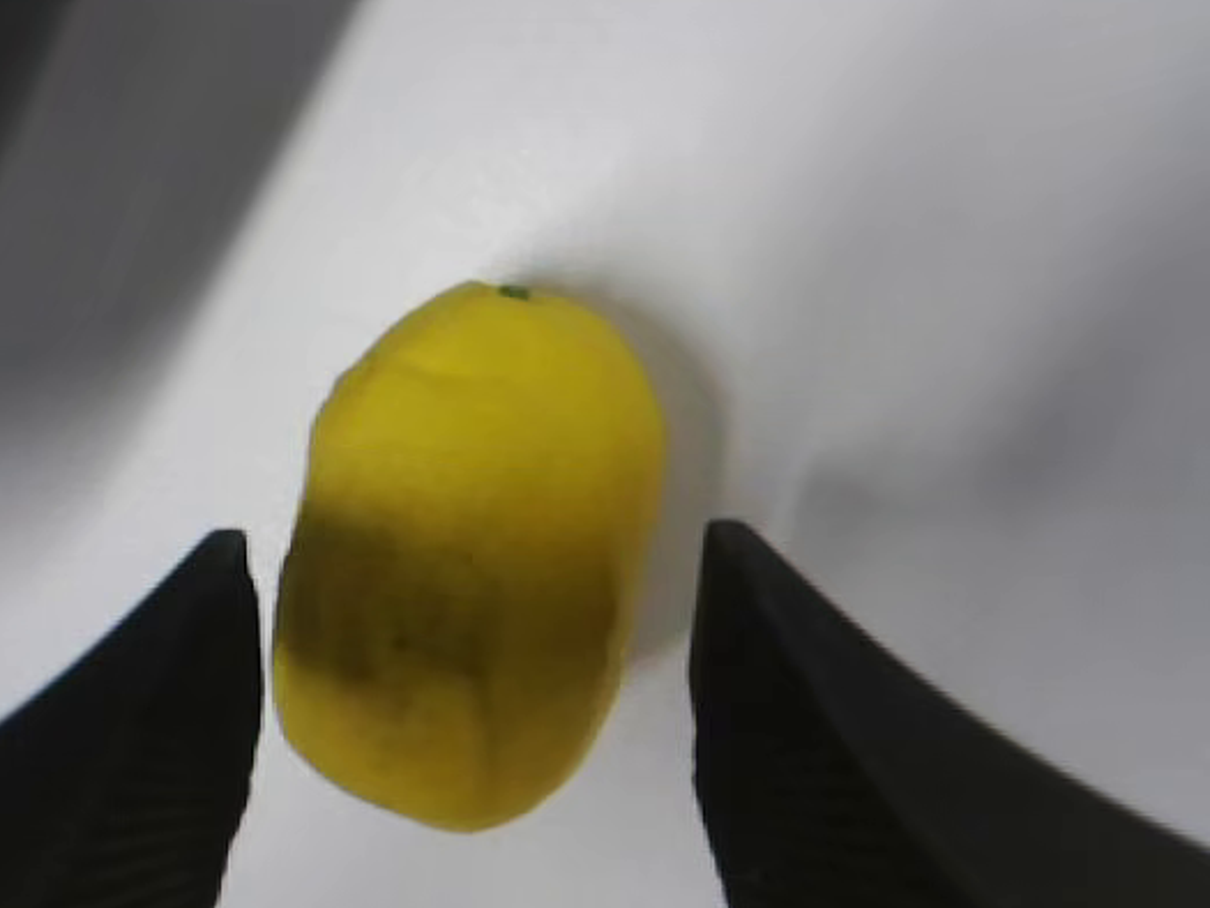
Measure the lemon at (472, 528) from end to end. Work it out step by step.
Physical span ≈ 5.6 cm
Edge pixels: (408, 815), (525, 291)
Span in the image = sqrt((525 - 408)^2 + (815 - 291)^2) = 537 px
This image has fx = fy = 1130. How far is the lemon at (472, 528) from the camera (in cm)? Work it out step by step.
Distance = focal length * physical span / span in the image = 1130 * 5.6 / 537 = 11.8 cm
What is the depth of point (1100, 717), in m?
0.142
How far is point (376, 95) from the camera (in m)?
0.165
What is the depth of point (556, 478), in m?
0.115
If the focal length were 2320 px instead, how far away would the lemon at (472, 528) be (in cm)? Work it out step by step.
Distance = focal length * physical span / span in the image = 2320 * 5.6 / 537 = 24.2 cm
